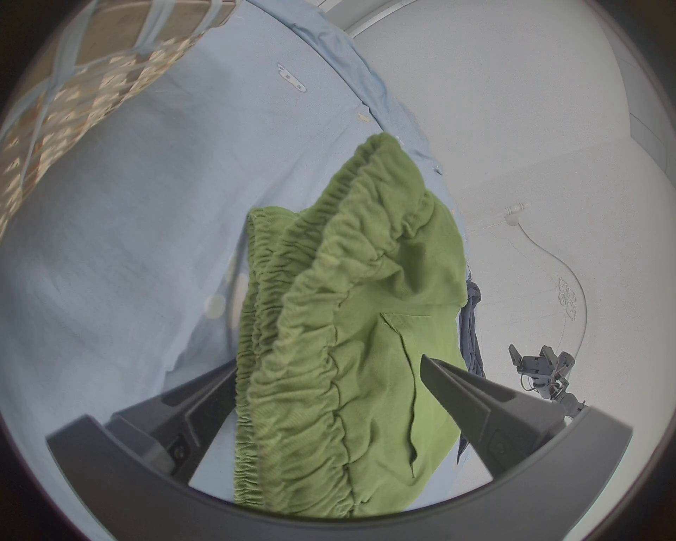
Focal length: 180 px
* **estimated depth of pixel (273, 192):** 10 centimetres
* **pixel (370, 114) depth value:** 36 centimetres
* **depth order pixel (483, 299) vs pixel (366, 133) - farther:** pixel (483, 299)
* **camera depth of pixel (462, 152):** 116 centimetres
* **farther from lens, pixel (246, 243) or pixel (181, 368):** pixel (246, 243)
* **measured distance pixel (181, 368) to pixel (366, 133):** 38 centimetres
